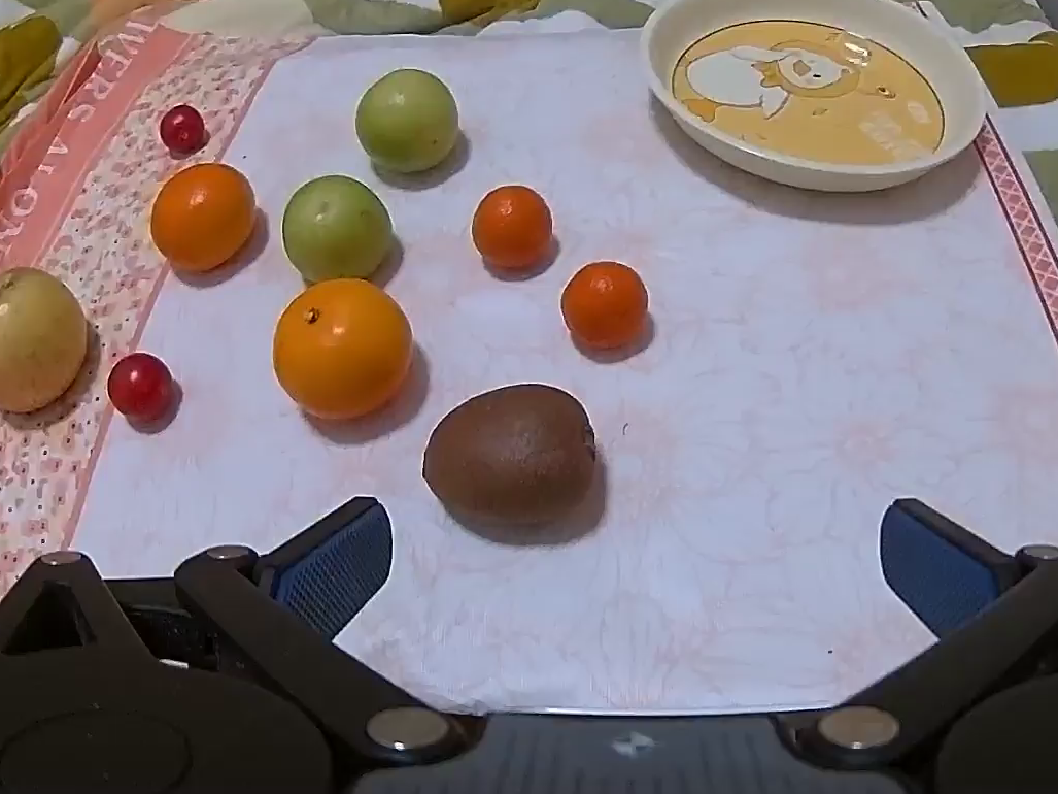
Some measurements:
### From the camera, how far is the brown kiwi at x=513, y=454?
10.3 inches.

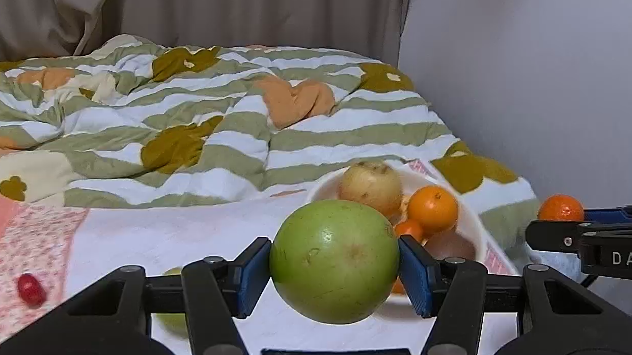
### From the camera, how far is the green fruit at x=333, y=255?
4.8 inches.

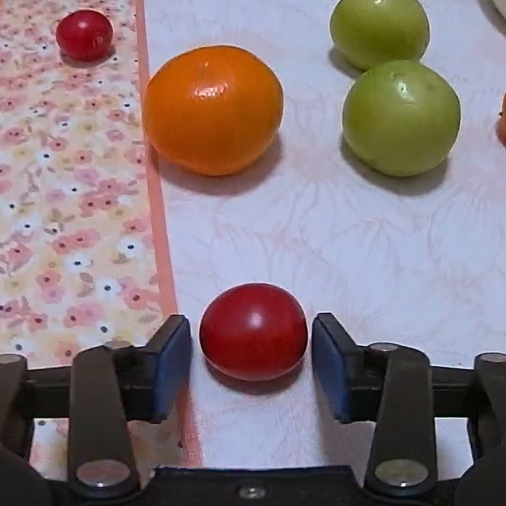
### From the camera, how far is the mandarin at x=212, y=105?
7.5 inches.

